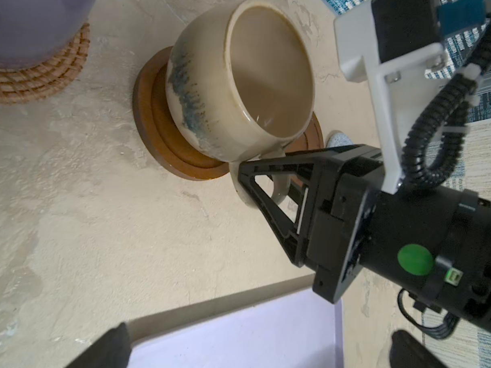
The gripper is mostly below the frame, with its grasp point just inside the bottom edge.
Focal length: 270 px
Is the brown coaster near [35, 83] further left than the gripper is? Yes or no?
yes

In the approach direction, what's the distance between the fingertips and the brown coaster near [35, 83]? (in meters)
about 0.113 meters

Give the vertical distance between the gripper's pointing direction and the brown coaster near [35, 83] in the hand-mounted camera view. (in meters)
up 0.068 meters

